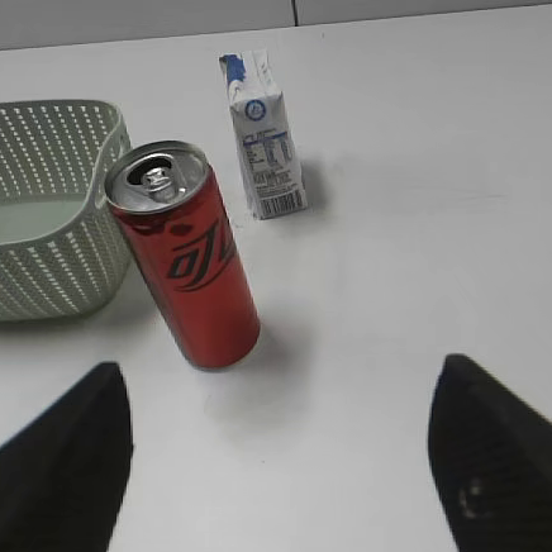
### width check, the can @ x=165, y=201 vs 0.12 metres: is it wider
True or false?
False

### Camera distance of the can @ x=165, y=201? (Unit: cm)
That's 29.8 centimetres.

